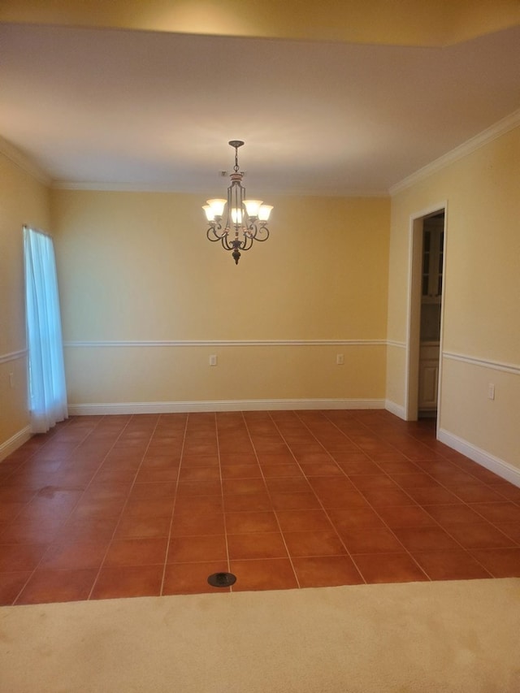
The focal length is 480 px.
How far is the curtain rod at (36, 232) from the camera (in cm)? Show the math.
Edge pixels: (22, 234), (51, 236)
True span ≈ 27.1 cm
Apparent span = sqrt((51 - 22)^2 + (236 - 234)^2) = 29 px
Depth = focal length * true span / apparent span = 480 * 27.1 / 29 = 448.6 cm
